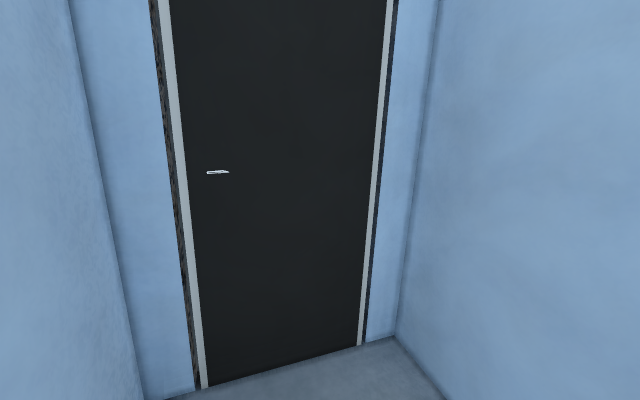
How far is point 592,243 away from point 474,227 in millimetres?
348

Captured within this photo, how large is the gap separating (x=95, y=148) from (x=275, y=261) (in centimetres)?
76.6

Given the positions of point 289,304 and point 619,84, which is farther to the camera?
point 289,304

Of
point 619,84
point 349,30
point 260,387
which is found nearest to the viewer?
point 619,84

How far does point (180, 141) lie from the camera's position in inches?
36.09

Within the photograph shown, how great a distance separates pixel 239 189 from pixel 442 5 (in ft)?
3.781

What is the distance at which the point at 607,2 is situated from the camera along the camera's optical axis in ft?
2.085

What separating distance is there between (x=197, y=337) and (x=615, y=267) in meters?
1.438

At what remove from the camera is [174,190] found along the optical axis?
101.5 cm

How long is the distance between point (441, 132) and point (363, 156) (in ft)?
1.163

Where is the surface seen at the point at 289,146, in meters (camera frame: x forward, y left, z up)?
(1.055, 0.125, 0.219)

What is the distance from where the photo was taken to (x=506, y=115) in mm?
877

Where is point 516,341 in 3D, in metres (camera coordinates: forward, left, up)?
(0.890, -0.678, -0.488)

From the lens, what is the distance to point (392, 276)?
144.4 centimetres

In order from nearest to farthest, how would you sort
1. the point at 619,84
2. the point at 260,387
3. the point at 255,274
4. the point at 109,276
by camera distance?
the point at 619,84 < the point at 109,276 < the point at 255,274 < the point at 260,387

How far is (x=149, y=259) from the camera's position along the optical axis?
98.6 cm

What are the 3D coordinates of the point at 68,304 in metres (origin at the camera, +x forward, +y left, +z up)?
(0.652, 0.635, -0.264)

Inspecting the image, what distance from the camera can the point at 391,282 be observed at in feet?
4.769

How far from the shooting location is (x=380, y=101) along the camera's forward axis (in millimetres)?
1141

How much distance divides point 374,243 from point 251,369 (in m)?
0.876

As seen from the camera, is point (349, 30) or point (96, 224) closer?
point (96, 224)

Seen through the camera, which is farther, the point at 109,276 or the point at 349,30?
the point at 349,30

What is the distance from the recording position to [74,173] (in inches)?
28.08
